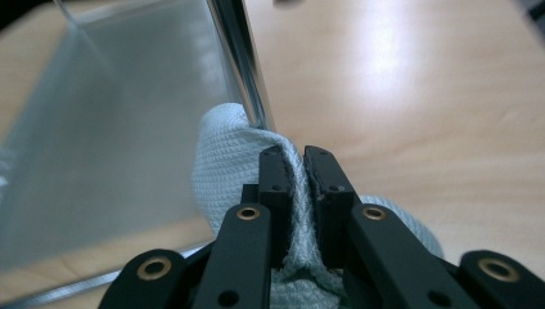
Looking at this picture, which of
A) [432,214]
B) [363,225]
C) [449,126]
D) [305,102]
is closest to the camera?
[363,225]

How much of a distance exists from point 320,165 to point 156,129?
21.5cm

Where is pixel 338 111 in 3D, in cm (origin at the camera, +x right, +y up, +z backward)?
(5.6, 3.6, -23.3)

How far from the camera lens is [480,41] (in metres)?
0.257

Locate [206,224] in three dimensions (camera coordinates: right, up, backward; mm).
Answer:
(-45, -48, -190)

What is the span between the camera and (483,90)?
219 mm

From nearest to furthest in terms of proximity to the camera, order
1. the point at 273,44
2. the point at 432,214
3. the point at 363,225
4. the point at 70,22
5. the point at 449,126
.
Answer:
the point at 363,225 < the point at 432,214 < the point at 449,126 < the point at 273,44 < the point at 70,22

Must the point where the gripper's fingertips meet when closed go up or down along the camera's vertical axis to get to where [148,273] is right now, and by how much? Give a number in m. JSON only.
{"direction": "down", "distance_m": 0.018}

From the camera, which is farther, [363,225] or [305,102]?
[305,102]

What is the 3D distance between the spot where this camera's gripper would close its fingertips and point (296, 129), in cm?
12.1

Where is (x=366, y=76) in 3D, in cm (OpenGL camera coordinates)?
(8.7, 7.1, -25.4)

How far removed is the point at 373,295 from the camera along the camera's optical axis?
0.062 meters

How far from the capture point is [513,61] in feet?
0.767

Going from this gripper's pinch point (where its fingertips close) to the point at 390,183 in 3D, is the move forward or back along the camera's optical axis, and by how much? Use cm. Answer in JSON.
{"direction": "forward", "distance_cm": 7.2}

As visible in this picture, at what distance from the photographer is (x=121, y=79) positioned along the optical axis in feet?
1.100

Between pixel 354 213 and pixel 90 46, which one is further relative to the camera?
pixel 90 46

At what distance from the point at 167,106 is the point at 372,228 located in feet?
0.859

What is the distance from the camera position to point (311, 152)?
4.04 inches

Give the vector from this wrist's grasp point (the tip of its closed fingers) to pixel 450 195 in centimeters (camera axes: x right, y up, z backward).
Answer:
(10.2, -1.9, -5.9)

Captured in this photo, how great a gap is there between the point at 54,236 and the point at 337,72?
0.889 ft

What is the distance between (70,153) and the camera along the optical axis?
26.5 cm

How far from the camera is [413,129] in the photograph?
0.681 feet

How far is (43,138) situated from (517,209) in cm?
40.5

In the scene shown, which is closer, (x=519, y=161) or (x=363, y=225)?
(x=363, y=225)

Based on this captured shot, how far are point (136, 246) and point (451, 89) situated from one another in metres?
0.267

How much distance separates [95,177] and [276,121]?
6.42 inches

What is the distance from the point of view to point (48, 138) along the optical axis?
288 mm
